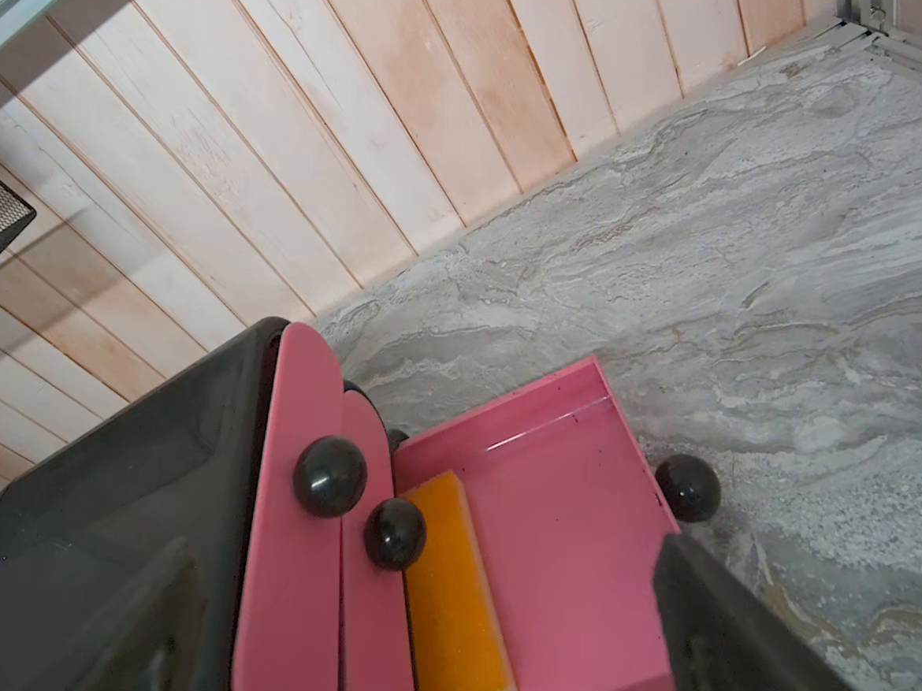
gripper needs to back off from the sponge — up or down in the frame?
up

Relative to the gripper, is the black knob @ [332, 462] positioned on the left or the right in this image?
left

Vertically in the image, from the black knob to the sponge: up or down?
down

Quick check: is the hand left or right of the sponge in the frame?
left

